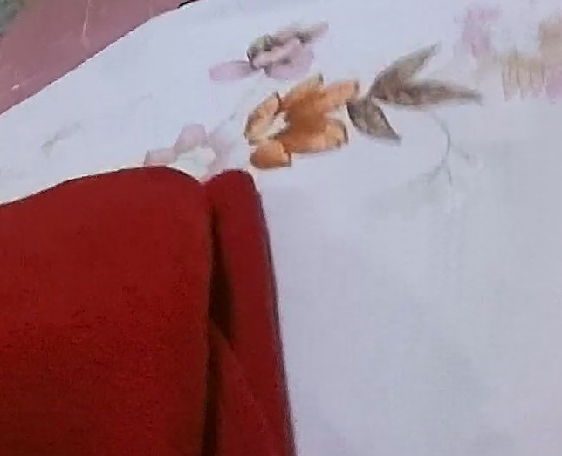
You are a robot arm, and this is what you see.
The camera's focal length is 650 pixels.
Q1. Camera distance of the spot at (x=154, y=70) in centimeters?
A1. 36.8 cm.

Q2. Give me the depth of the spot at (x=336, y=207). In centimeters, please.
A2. 22.3 cm.

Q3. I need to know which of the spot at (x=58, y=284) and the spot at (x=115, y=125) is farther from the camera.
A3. The spot at (x=115, y=125).

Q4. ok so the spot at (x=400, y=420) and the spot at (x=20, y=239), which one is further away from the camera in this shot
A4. The spot at (x=20, y=239).

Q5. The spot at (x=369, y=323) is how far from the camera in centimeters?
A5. 18.2 cm.

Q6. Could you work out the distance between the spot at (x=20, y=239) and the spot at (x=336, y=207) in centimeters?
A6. 10.5 cm.

